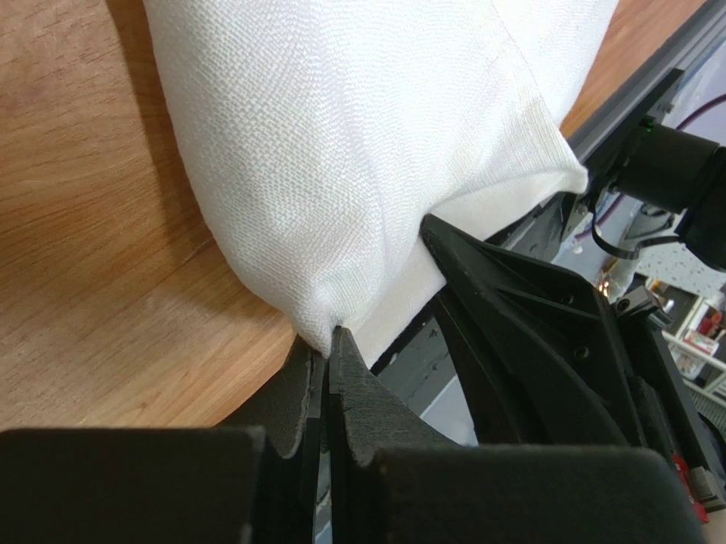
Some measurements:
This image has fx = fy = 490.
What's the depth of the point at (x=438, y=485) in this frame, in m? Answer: about 0.032 meters
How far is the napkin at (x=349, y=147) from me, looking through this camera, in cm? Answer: about 13.3 centimeters
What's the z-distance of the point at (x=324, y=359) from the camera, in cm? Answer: about 11.4 centimeters
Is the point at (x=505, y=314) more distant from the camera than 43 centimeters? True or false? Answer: false
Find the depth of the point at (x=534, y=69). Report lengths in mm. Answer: about 225 millimeters
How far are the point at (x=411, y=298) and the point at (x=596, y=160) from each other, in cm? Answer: about 28.0 centimeters
